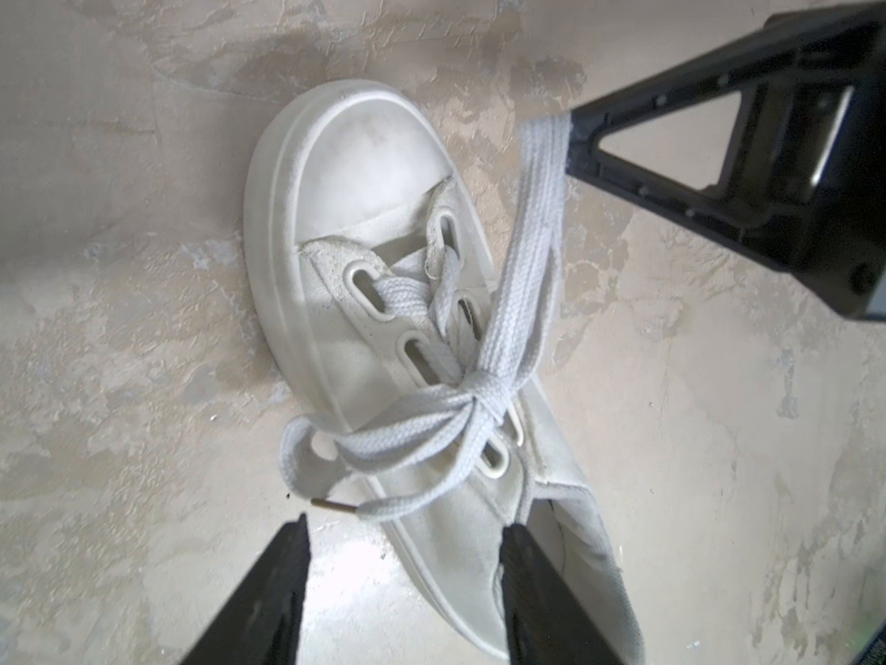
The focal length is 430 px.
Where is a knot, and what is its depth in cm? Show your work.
Location: (482, 383)
Opposite edges: (469, 372), (506, 408)
Size in the image = √((506 - 469)² + (408 - 372)²) = 52 px
Actual size ≈ 1.6 cm
Depth = focal length · actual size / size in the image = 430 · 1.6 / 52 = 13.2 cm
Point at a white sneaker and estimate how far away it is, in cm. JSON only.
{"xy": [409, 365], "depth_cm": 15.5}
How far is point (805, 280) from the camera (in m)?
0.127
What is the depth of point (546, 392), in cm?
25.4
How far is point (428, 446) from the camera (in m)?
0.128
